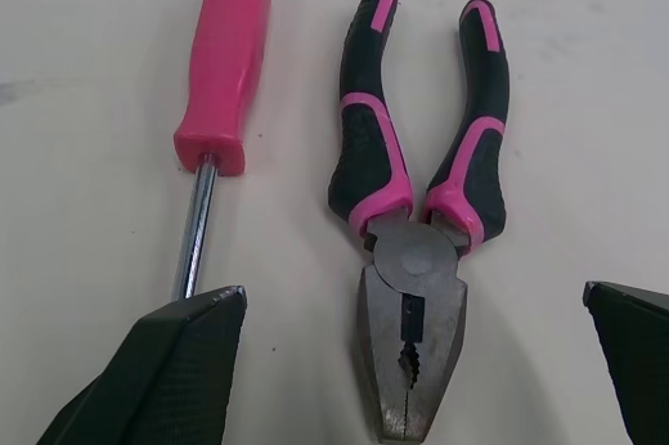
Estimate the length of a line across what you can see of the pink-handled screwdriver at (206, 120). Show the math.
Physical size ≈ 1.6 cm
Endpoints: (184, 116), (242, 127)
Apparent size = sqrt((242 - 184)^2 + (127 - 116)^2) = 59 px
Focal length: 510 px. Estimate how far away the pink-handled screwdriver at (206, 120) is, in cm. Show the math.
Distance from the camera = focal length * physical size / apparent size = 510 * 1.6 / 59 = 13.8 cm
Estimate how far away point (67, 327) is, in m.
0.126
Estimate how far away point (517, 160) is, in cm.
17.1
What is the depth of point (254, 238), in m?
0.145
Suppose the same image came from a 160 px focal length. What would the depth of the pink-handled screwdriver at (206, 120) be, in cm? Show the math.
Distance from the camera = focal length * physical size / apparent size = 160 * 1.6 / 59 = 4.3 cm
